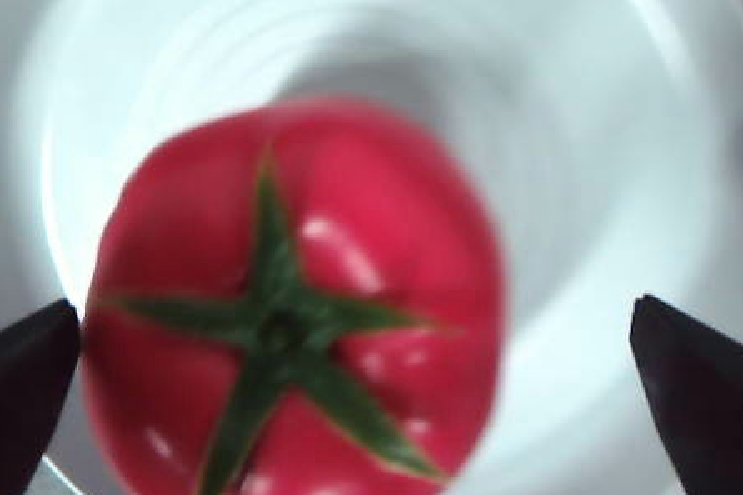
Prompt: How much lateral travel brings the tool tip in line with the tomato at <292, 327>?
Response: 0.009 m left

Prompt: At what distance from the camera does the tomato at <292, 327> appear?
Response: 0.098 m

